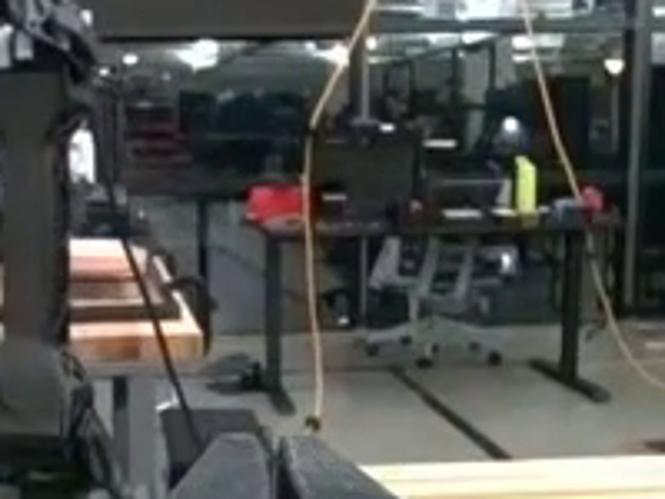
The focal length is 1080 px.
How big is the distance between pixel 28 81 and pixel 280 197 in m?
4.558

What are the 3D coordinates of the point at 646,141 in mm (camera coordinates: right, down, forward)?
(1502, -514, 5578)

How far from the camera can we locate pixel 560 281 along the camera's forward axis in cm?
564.6

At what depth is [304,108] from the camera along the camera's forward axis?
530.7 centimetres

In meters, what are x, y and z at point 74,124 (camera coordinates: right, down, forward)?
(-0.176, -0.084, 0.729)

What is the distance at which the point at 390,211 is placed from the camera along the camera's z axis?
522.2 centimetres

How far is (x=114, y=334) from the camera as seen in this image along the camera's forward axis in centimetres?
200.7

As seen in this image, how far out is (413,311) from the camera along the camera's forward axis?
5.585 meters

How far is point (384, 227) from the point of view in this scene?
5180 mm

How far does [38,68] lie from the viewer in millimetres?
715

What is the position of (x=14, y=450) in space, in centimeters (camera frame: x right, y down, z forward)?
(-22.8, 14.4, 75.0)

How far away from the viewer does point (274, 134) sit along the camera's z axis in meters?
5.293

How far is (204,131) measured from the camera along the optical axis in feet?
17.169
